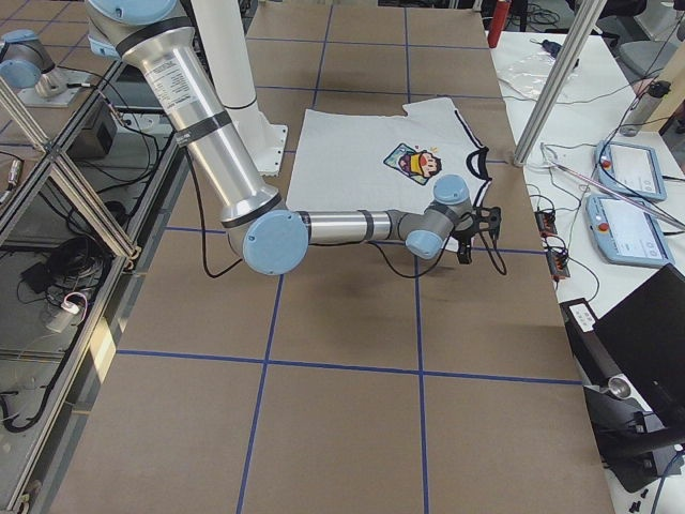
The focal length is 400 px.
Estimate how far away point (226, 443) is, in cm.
91.2
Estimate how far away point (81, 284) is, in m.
1.966
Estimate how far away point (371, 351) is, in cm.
103.7
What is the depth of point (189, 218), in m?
1.293
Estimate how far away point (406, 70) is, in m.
1.805
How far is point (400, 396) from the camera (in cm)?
97.1
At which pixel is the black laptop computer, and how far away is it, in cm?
(641, 337), 88.2 cm
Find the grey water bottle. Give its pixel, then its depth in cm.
(648, 96), 162.0 cm
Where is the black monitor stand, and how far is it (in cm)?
(633, 442), 90.9 cm
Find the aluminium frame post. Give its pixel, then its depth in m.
(581, 21), 1.028 m
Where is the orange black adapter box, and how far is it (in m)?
(545, 220), 1.384 m
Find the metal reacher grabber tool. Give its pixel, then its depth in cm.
(549, 156), 162.1 cm
